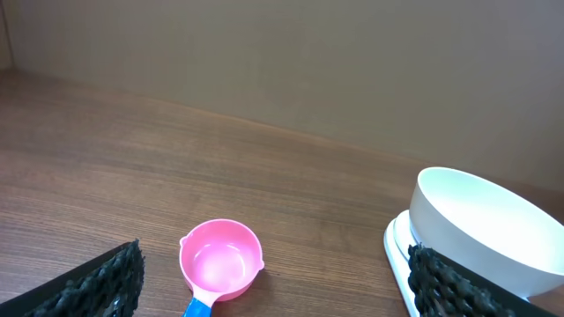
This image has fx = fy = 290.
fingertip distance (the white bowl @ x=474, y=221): 39.1 cm.
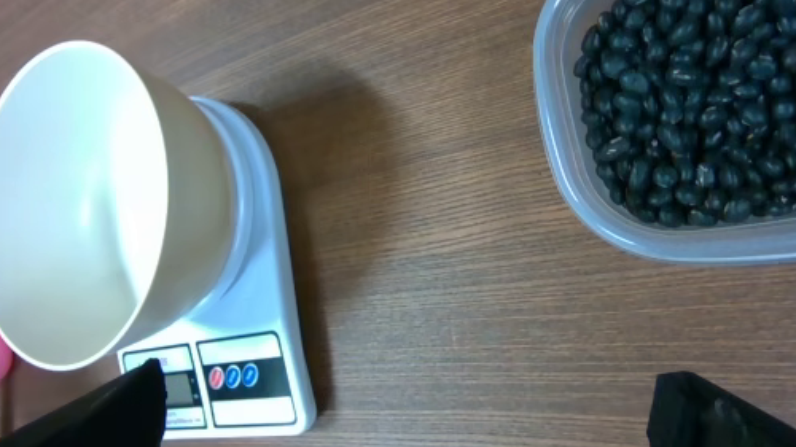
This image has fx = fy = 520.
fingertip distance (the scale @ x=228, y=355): 25.2 cm.
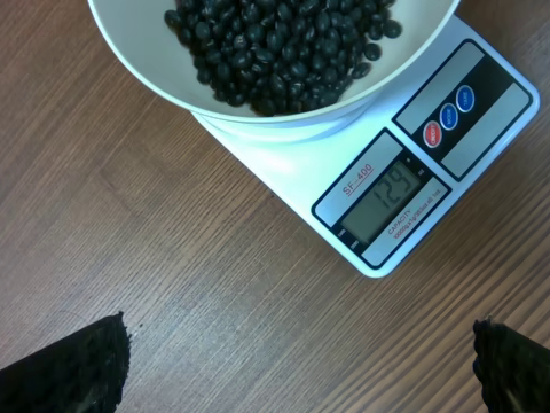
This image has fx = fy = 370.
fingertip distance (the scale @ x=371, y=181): 14.2 cm.
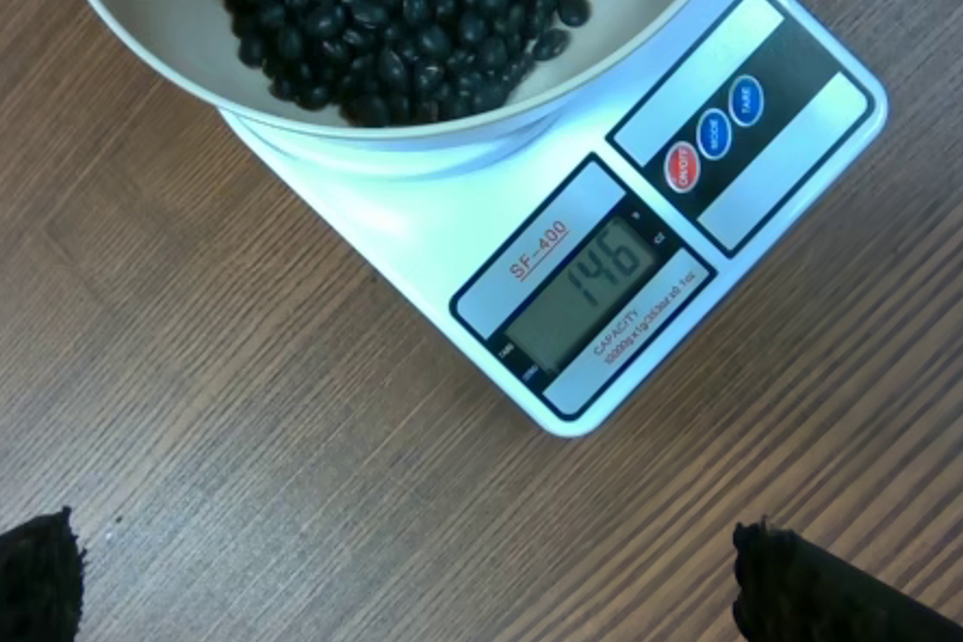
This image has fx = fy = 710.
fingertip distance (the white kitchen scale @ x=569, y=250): 14.5 cm.
